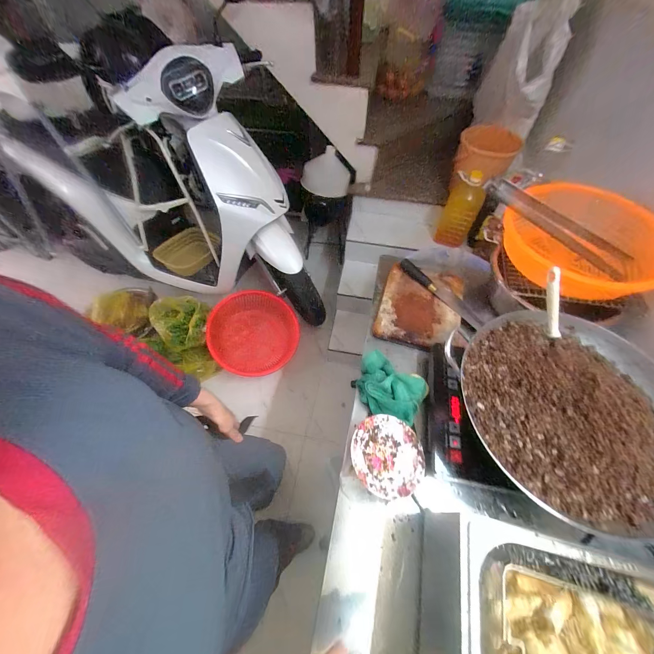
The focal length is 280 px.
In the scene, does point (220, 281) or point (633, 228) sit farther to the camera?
point (220, 281)

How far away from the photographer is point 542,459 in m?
0.44

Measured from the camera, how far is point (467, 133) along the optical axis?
1158 millimetres

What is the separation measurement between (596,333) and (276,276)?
1.13 m

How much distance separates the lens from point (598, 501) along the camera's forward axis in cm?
41.3

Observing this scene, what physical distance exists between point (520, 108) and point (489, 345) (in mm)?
1078

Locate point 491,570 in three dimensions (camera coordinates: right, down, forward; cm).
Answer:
(23.6, 34.9, 40.8)

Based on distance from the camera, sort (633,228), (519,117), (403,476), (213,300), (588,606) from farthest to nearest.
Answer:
(213,300) → (519,117) → (633,228) → (403,476) → (588,606)

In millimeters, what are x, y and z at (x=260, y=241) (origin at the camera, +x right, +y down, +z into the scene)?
(-276, -355, 1182)

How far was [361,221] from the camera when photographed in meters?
1.47

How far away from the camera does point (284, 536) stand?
1.05 meters

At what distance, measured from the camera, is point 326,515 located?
3.553 ft

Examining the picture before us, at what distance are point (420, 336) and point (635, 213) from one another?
1.771ft

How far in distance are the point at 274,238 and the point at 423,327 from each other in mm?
736

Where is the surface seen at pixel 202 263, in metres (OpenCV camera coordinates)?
(-0.566, -0.288, 1.296)

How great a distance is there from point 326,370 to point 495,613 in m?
1.04

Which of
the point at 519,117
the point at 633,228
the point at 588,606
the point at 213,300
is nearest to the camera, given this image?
the point at 588,606

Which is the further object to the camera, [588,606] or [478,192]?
[478,192]

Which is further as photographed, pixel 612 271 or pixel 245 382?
pixel 245 382

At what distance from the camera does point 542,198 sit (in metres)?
0.64

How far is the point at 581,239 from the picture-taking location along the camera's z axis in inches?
25.90

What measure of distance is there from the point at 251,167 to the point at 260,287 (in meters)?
0.52

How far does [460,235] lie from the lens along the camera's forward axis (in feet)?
4.21
